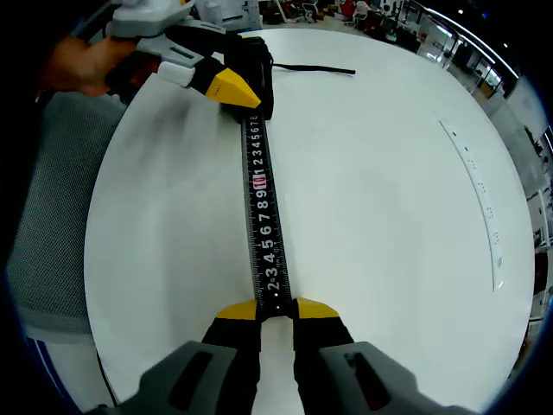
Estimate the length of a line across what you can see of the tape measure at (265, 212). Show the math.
Physical size ≈ 2.1 cm
Edge pixels: (246, 216), (278, 211)
Apparent size = sqrt((278 - 246)^2 + (216 - 211)^2) = 32 px
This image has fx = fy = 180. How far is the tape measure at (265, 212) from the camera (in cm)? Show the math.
Distance from the camera = focal length * physical size / apparent size = 180 * 2.1 / 32 = 11.8 cm
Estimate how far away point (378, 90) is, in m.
0.207
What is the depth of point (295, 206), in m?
0.149
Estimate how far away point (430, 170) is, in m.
0.158
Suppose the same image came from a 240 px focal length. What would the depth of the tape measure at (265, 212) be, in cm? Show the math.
Distance from the camera = focal length * physical size / apparent size = 240 * 2.1 / 32 = 15.8 cm
